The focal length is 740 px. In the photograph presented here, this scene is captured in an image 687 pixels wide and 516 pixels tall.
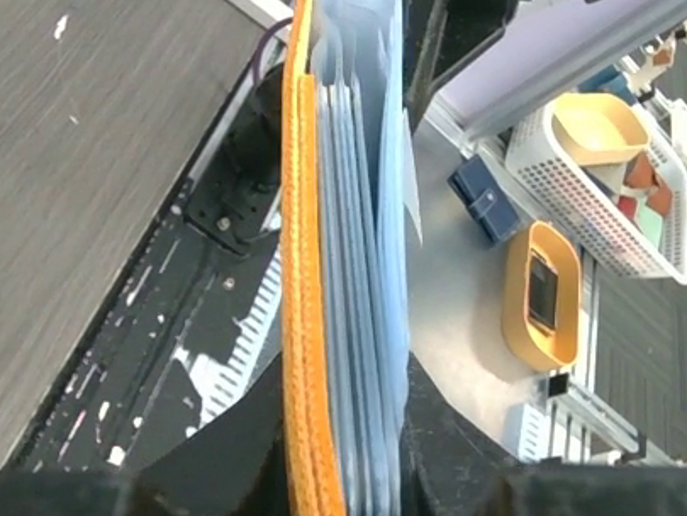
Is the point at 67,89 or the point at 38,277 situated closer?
the point at 38,277

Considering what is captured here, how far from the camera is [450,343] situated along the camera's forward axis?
2.635 ft

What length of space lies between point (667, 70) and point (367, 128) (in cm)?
151.9

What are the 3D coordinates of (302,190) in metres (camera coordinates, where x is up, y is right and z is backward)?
(0.008, -0.005, -0.088)

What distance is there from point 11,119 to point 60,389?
8.39 inches

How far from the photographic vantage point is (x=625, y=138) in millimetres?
1100

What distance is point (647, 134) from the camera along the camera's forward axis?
1084 mm

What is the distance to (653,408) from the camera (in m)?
2.876

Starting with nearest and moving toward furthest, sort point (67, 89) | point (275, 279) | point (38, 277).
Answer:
1. point (38, 277)
2. point (67, 89)
3. point (275, 279)

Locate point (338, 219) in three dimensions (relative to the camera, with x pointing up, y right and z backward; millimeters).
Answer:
(4, -1, -87)

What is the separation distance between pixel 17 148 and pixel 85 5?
168mm

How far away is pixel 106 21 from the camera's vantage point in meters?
0.661

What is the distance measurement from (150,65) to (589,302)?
681mm

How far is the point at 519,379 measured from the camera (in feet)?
2.829

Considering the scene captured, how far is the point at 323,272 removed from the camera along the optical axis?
3.35 inches

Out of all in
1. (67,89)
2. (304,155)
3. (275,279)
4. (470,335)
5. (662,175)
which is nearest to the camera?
(304,155)

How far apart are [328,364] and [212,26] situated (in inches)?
28.43

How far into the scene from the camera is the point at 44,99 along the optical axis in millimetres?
592

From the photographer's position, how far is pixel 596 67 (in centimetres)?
85.9

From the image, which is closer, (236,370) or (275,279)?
(236,370)

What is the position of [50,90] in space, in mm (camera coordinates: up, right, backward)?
(136, -239, -598)

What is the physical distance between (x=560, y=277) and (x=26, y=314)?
67.4cm
